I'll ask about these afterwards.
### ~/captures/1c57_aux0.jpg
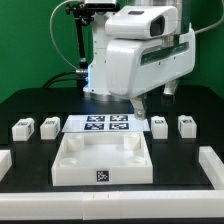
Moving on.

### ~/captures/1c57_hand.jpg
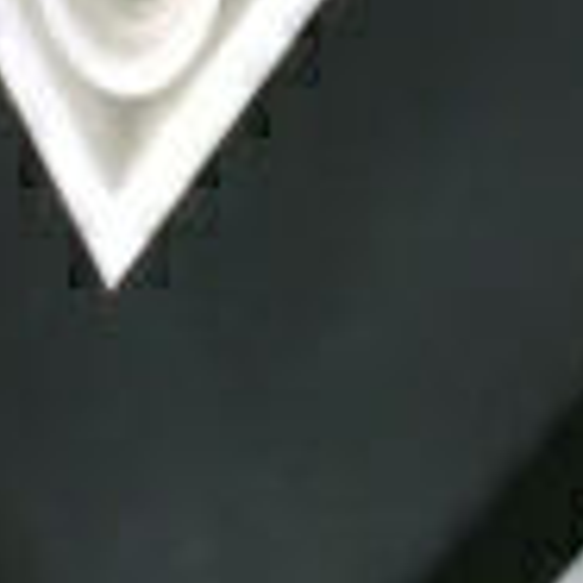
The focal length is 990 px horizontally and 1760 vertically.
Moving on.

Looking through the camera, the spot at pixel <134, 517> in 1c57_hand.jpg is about 20 cm away.
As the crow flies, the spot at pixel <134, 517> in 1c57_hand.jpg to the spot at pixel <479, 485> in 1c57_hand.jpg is 7 cm.
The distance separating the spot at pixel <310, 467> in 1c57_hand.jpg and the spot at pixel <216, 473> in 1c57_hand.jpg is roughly 2 cm.
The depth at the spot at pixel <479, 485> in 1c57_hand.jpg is 21 cm.
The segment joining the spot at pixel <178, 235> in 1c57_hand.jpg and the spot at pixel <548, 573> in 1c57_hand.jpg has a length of 9 cm.
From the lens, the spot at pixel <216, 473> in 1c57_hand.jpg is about 20 cm away.
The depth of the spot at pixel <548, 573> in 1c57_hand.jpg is 22 cm.
